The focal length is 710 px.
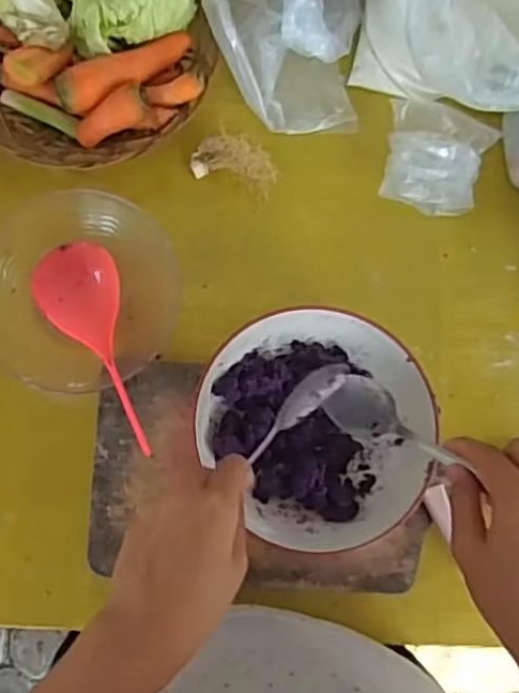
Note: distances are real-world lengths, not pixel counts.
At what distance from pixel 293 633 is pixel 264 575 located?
3.44 inches

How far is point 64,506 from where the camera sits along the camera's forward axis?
55.3cm

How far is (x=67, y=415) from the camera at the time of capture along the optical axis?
0.56 m

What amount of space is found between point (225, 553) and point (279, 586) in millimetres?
202

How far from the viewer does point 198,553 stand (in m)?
0.36

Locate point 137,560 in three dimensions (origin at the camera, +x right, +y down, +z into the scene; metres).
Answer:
(-0.063, 0.109, 0.352)

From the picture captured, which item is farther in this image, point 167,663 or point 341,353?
point 341,353

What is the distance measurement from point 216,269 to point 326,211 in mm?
103

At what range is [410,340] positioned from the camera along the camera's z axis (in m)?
0.61

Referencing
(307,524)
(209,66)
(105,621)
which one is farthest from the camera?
(209,66)

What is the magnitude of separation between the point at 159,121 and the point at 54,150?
0.09 metres

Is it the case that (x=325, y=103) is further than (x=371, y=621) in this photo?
Yes

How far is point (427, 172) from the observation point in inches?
23.59

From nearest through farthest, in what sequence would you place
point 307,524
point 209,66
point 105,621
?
point 105,621 → point 307,524 → point 209,66

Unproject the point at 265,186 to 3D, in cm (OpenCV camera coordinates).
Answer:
(0.2, -13.4, 60.8)

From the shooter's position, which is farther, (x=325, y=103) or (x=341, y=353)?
(x=325, y=103)

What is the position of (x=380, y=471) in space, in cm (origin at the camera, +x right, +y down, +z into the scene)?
(8.8, 9.5, 54.8)

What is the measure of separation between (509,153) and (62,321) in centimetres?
40.4

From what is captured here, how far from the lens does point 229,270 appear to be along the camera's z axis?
600mm

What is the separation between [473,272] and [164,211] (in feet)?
0.88

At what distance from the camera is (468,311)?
2.060ft

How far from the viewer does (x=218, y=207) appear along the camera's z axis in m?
0.60

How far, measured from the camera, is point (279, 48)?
60.6 centimetres
